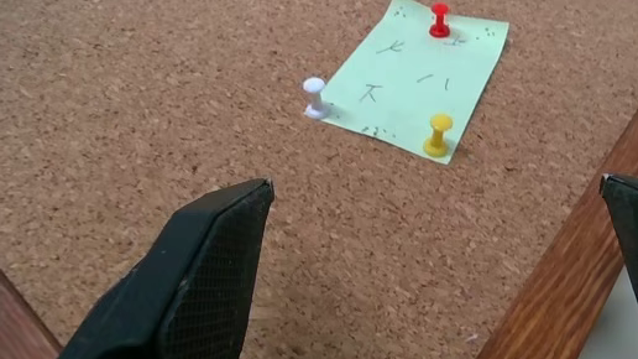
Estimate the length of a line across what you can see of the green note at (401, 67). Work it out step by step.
Physical size ≈ 5.1 cm
Endpoints: (354, 50), (481, 96)
Size in the image = √((481 − 354)² + (96 − 50)²) = 135 px
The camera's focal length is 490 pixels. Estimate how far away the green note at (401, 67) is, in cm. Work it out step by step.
Distance from the camera = focal length × physical size ÷ size in the image = 490 × 5.1 ÷ 135 = 18.5 cm
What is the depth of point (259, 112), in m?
0.159
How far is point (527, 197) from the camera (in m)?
0.141
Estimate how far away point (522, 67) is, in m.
0.184
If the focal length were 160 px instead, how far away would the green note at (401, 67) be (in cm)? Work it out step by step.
Distance from the camera = focal length × physical size ÷ size in the image = 160 × 5.1 ÷ 135 = 6.0 cm
